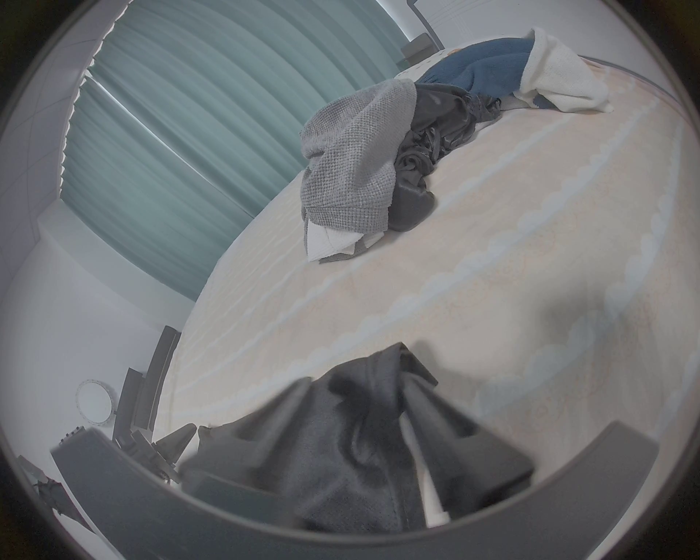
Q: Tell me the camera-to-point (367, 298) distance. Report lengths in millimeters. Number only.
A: 161
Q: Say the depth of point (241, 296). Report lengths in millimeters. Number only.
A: 393
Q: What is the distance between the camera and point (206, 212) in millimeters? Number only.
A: 1322
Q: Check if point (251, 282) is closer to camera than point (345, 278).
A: no
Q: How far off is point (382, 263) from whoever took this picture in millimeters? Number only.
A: 172
